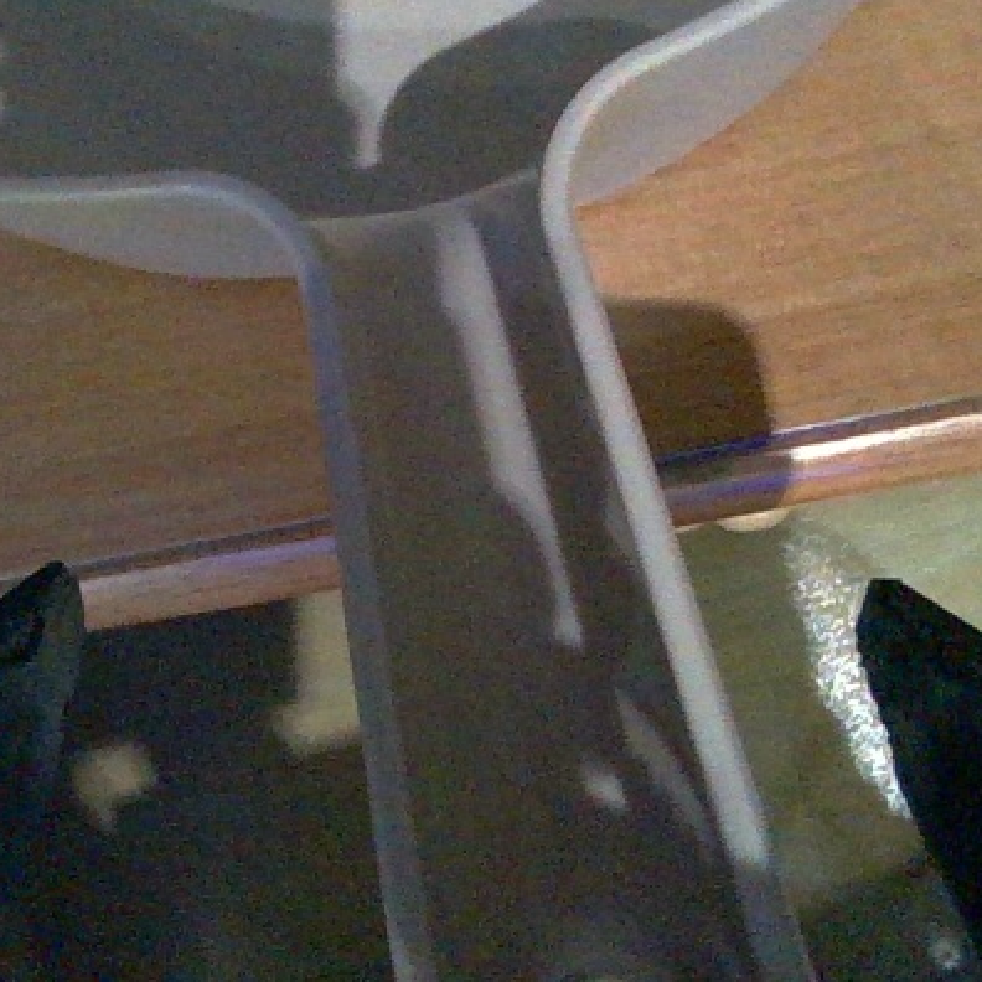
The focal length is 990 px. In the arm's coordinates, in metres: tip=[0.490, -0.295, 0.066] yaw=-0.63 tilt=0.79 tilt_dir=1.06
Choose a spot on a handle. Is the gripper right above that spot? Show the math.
Handle: at (566, 814)
Going straight down, the gripper lands at: (461, 608)
Offset right in the picture ~ 0.009 m
Offset up in the picture ~ -0.018 m
Picture right, in the arm's axes = (cos(yaw), sin(yaw)) = (cos(-0.63), sin(-0.63)) = (0.808, -0.589)
Picture up, in the arm's axes = (-sin(yaw), cos(yaw)) = (0.589, 0.808)
Move = offset right * picture right + offset up * picture up = 0.009 * (0.808, -0.589) + (-0.018) * (0.589, 0.808) = (-0.003, -0.020) m
Target = tip + move = (0.490, -0.295) + (-0.003, -0.020) = (0.487, -0.315) m
Distance to move = sqrt((-0.003)**2 + (-0.020)**2) = 0.02022 m
Lined up (within 0.02 m)? 0.02022 >= 0.02, so no
